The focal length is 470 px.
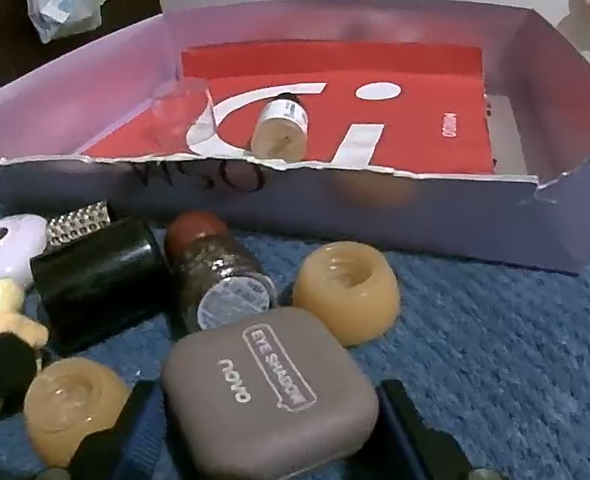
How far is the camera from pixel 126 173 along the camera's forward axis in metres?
0.188

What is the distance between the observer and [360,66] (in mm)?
348

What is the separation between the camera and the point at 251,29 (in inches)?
14.26

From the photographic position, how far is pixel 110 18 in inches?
48.91

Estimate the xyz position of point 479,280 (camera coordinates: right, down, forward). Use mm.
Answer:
(69, 14, 162)

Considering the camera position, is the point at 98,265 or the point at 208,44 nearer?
the point at 98,265

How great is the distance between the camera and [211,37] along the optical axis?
1.232ft

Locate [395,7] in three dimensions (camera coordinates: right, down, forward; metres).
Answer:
(0.078, -0.177, 0.316)

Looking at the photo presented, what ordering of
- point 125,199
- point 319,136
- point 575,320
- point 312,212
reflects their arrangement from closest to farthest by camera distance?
point 575,320, point 312,212, point 125,199, point 319,136

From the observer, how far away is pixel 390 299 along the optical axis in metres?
0.143

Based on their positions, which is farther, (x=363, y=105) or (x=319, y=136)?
(x=363, y=105)

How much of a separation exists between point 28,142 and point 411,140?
237 millimetres

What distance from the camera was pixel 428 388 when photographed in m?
0.128

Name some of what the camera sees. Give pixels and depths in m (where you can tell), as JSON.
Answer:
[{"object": "amber rings", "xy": [346, 289]}, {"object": "grey eyeshadow case", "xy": [270, 403], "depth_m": 0.102}, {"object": "black cylinder", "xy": [100, 277], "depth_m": 0.141}]

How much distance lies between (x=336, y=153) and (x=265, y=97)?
11.5 cm

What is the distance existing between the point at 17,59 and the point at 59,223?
1057 mm

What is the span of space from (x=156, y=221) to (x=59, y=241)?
0.048m

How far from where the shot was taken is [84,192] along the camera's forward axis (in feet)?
0.690
